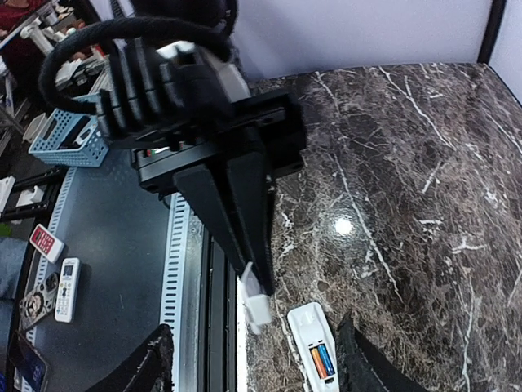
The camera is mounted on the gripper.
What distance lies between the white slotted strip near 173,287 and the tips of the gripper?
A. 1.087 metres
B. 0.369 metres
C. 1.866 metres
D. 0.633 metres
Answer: B. 0.369 metres
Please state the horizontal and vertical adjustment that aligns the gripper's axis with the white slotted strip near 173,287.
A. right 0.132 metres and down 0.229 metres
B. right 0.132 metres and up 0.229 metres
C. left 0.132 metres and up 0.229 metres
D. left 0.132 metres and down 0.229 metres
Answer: D. left 0.132 metres and down 0.229 metres
